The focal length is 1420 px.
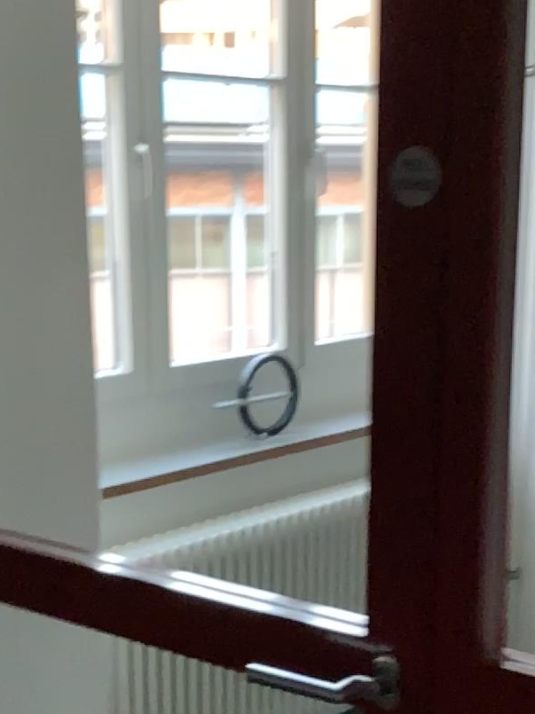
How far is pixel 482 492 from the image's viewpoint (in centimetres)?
151

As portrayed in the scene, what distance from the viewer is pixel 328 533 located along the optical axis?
3736mm

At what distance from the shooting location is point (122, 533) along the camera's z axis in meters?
3.34

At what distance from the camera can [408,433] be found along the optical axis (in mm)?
1473

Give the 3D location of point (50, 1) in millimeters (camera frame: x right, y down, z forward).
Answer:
(-387, -630, 2659)

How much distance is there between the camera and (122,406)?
3573mm

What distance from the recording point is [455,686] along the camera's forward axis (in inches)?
59.5

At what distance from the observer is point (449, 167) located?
1.47 metres

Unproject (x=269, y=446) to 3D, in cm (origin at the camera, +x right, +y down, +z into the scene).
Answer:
(0, 25, 399)

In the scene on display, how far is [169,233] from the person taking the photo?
377 cm

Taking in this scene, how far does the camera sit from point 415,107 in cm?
149
